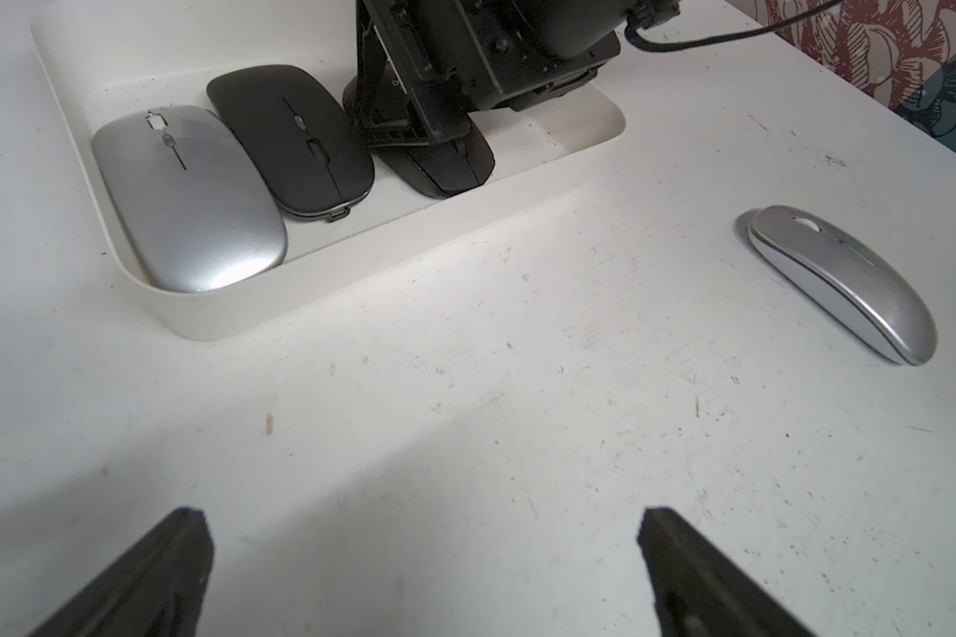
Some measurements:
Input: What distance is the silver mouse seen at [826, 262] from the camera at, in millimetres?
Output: 269 millimetres
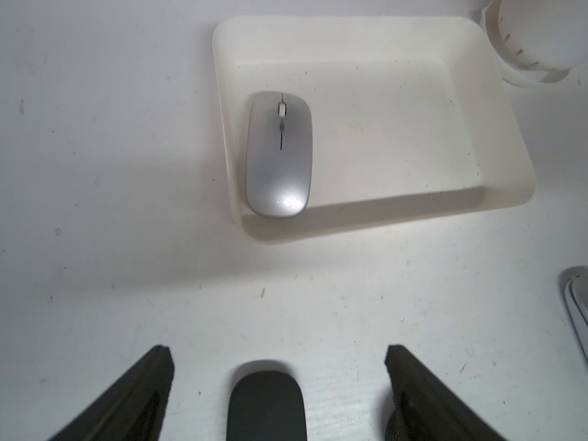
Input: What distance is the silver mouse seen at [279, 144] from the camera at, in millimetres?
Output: 210 millimetres
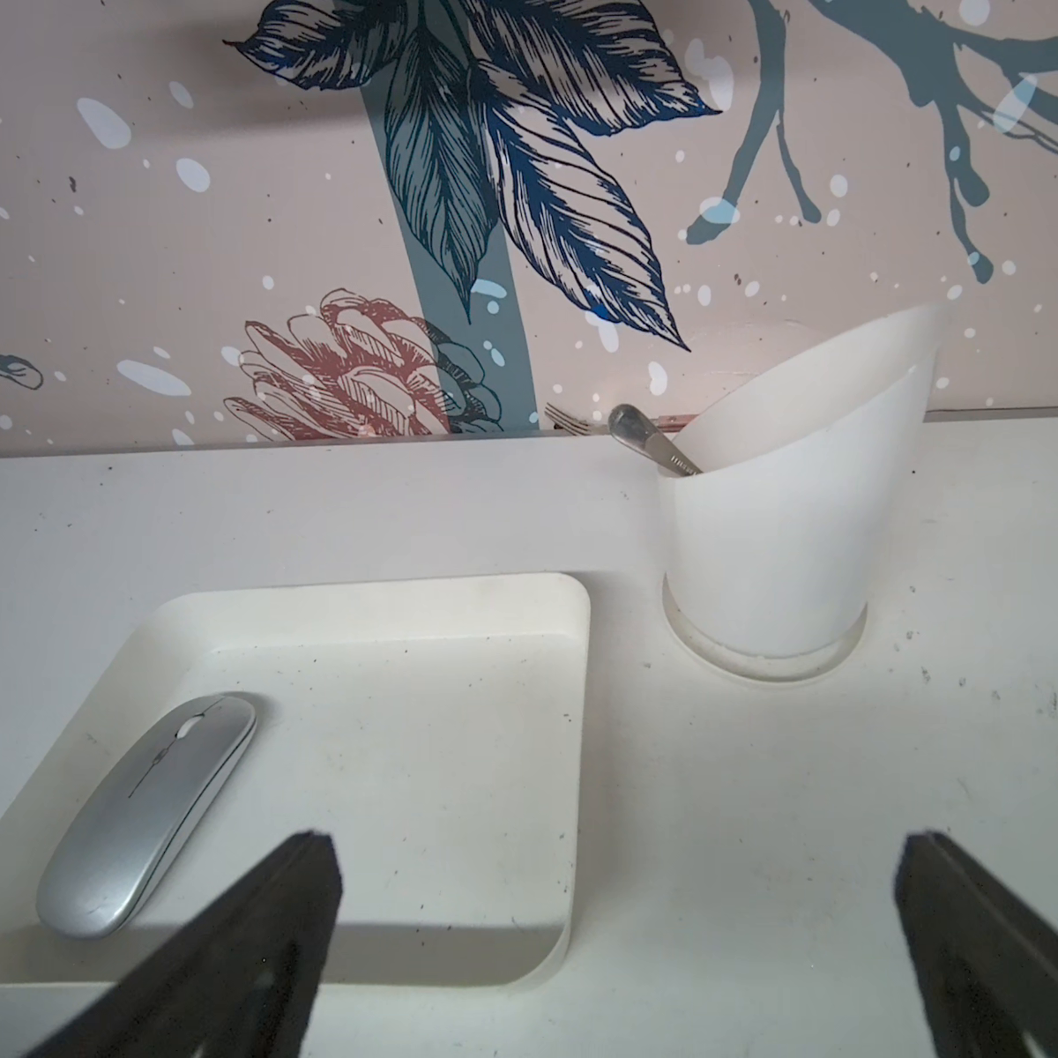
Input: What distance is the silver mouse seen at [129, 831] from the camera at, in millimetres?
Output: 279 millimetres
